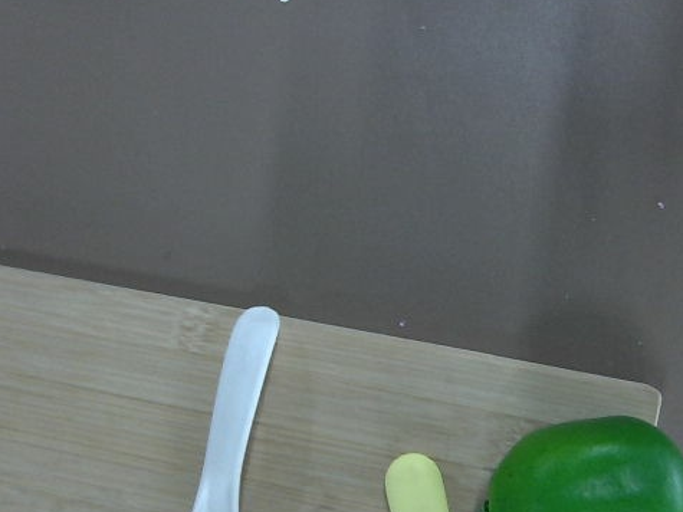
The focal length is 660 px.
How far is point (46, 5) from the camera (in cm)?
29.7
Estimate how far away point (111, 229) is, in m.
0.290
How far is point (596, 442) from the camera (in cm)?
21.6
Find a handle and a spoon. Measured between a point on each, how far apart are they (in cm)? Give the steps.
Handle: at (255, 334), depth ≈ 25.7 cm
Spoon: at (414, 485), depth ≈ 25.0 cm
Offset in the image plane ≈ 8.3 cm
Depth offset = 25.7 - 25.0 = 0.7 cm
Distance = sqrt(offset in the image plane^2 + depth offset^2) = sqrt(8.3^2 + 0.7^2) = 8.3 cm
